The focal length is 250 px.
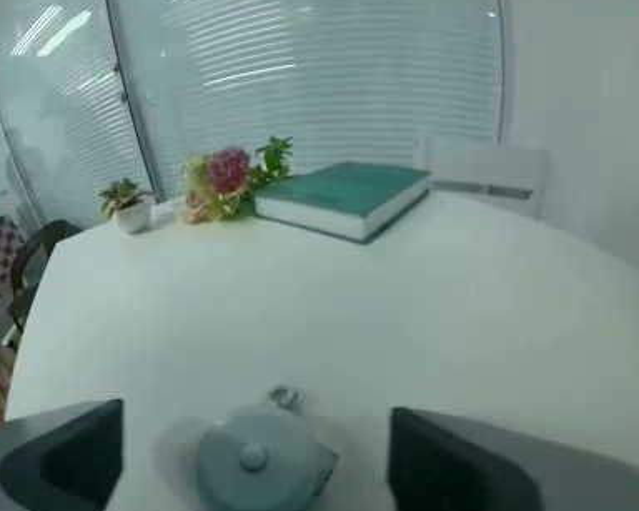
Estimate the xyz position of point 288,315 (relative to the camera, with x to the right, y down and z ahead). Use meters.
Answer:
(-0.021, 0.042, 0.173)

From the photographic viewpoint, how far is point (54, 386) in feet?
0.305

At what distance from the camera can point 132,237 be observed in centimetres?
30.7

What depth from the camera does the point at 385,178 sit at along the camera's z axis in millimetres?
378

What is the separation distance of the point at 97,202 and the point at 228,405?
1.230 metres

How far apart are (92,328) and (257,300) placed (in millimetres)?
144

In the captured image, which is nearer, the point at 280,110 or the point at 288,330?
the point at 288,330

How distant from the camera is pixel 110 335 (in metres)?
0.141

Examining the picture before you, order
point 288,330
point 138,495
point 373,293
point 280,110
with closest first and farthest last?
point 138,495 < point 288,330 < point 373,293 < point 280,110

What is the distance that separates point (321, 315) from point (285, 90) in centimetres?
64.7

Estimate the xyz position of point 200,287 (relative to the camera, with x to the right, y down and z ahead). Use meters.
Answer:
(-0.103, 0.027, 0.200)

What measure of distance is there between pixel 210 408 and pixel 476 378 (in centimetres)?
15.0

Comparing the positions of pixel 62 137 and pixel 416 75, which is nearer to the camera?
pixel 416 75

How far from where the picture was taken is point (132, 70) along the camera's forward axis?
22.53 inches

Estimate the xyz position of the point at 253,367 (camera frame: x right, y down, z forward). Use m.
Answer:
(-0.036, 0.065, 0.133)

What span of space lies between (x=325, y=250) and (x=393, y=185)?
15.7 cm

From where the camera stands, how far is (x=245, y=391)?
0.387 ft

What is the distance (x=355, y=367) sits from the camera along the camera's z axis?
0.138m

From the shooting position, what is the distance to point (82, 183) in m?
0.793

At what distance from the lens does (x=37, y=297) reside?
0.175m

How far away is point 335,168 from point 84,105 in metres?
0.996

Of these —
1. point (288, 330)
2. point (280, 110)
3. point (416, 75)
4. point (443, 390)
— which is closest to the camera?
point (443, 390)

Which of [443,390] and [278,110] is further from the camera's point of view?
[278,110]
